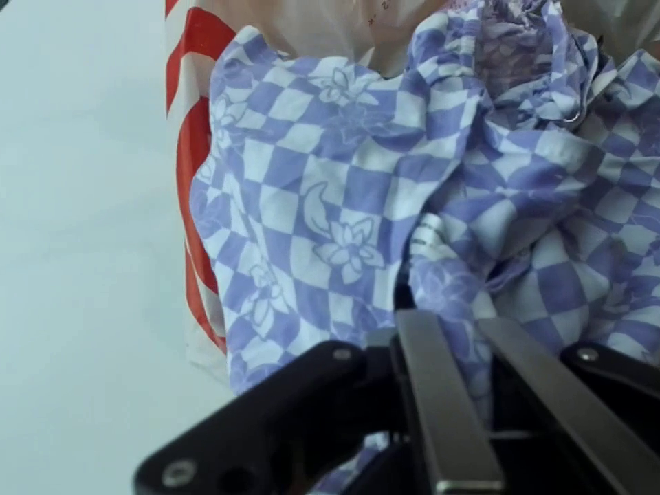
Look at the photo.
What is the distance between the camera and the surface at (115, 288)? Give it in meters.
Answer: around 0.417 m
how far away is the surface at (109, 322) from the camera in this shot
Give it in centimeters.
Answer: around 42.2 cm
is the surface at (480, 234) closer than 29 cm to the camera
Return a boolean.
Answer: true
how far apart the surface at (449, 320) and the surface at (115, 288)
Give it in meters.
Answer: around 0.357 m
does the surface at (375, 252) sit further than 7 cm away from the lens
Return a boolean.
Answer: true
